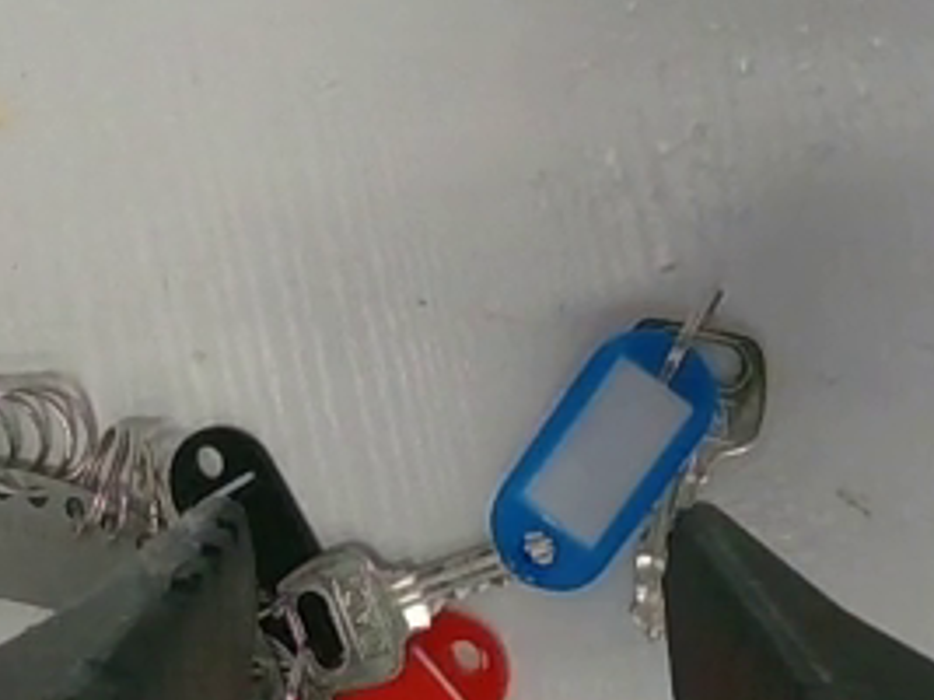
Scanning the photo bottom row first and moving up, which gets encountered earlier, the silver key at pixel (379, 603) or the blue-tagged key at pixel (634, 411)?
=> the silver key
Suppose the blue-tagged key at pixel (634, 411) and the silver key at pixel (379, 603) swapped positions. From the camera's view, which side of the silver key at pixel (379, 603) would the blue-tagged key at pixel (634, 411) sit on, right or left?
=> left
Should a gripper that must stay clear of the silver key at pixel (379, 603) avoid moving left from the blue-tagged key at pixel (634, 411), as seen by the camera?
=> yes
